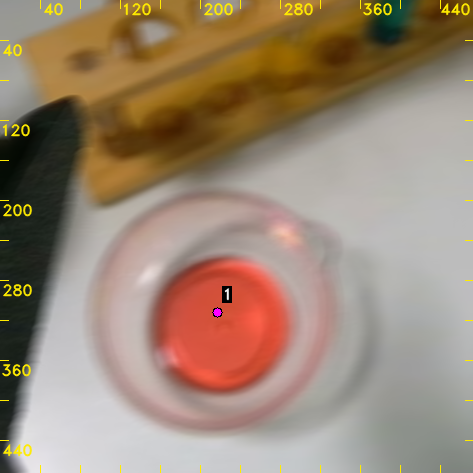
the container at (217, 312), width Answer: 10.2 centimeters
